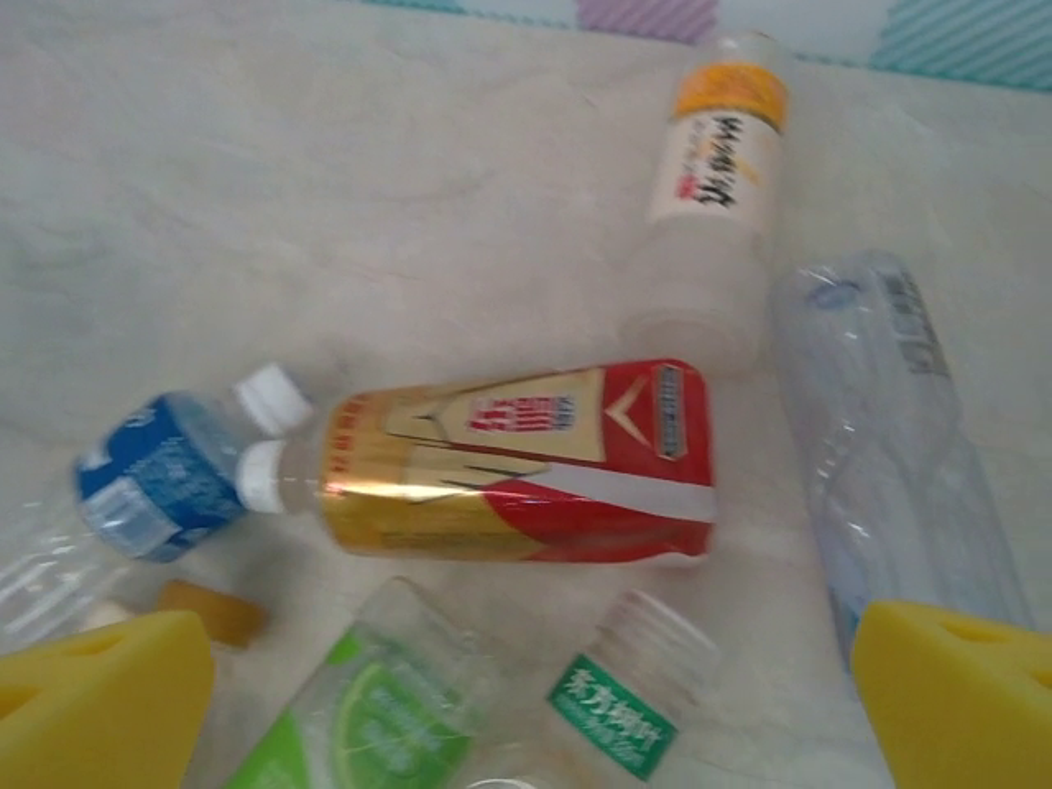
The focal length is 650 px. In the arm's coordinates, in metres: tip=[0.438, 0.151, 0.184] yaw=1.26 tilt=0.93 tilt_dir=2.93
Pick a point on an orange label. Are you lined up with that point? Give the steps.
Orange label: pixel (725, 86)
Where the gripper would land if lowered straight down: (585, 684)
Gap right in the image ≈ 0.074 m
Gap up in the image ≈ 0.233 m
Image right, in the arm's axes = (cos(yaw), sin(yaw)) = (cos(1.26), sin(1.26)) = (0.306, 0.952)
Image up, in the arm's axes = (-sin(yaw), cos(yaw)) = (-0.952, 0.306)
Move = gap right · image right + gap up · image up = 0.074 · (0.306, 0.952) + 0.233 · (-0.952, 0.306) = (-0.199, 0.142) m
Goal = tip + move = (0.438, 0.151) + (-0.199, 0.142) = (0.239, 0.293) m
Distance to move = √((-0.199)² + 0.142²) = 0.244 m
Lined up (within 0.02 m)? 0.244 ≥ 0.02, so no
